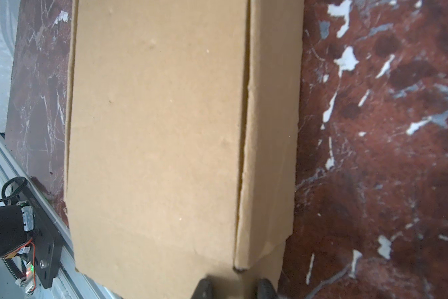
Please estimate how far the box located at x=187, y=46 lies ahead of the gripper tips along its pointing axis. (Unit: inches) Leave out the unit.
1.8
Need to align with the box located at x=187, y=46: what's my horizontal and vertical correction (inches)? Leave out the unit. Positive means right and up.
-0.7, 3.3
